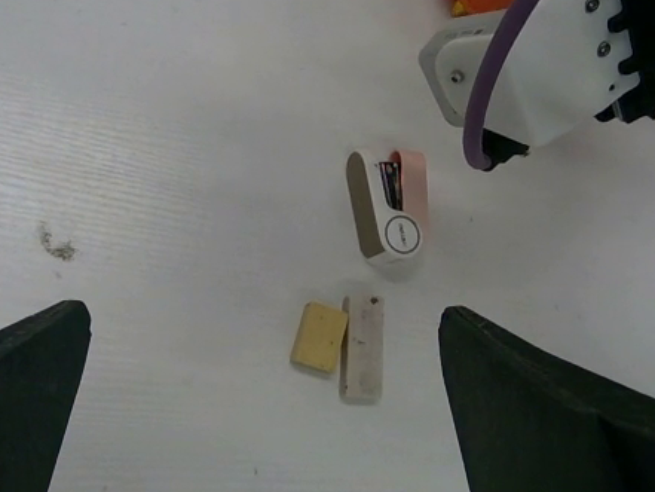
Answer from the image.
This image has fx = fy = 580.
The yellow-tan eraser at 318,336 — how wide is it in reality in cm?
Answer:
2.5 cm
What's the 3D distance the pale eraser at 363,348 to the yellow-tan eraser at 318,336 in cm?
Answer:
2.5 cm
